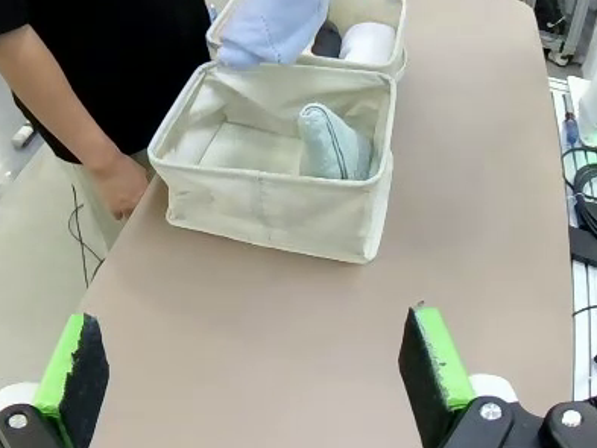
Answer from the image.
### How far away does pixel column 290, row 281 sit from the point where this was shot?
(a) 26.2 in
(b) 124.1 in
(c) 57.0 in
a

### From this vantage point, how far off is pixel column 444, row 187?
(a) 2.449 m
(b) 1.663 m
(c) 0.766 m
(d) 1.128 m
c

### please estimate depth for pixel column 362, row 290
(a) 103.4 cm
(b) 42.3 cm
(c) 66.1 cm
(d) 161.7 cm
c

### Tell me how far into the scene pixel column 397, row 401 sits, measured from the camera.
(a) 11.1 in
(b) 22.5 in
b

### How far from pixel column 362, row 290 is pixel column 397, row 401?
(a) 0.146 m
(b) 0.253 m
a

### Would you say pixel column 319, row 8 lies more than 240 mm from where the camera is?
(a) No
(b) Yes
b

